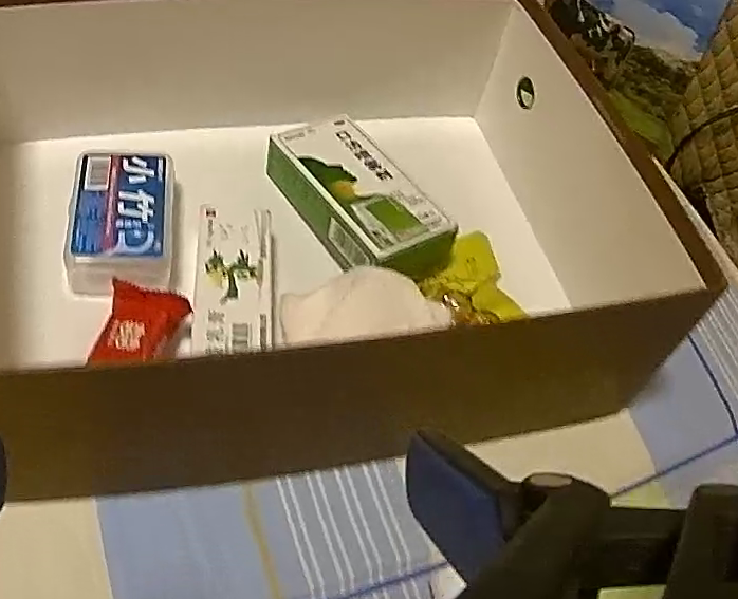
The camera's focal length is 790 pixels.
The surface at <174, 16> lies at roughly 41.9 cm from the camera.
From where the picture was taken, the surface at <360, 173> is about 45.3 cm away.
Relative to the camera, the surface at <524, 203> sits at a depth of 51.5 cm.
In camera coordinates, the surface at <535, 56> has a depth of 47.5 cm.
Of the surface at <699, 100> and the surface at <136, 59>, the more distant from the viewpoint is the surface at <699, 100>.
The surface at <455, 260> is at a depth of 46.9 cm.
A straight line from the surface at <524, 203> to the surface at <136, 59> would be 26.4 cm long.
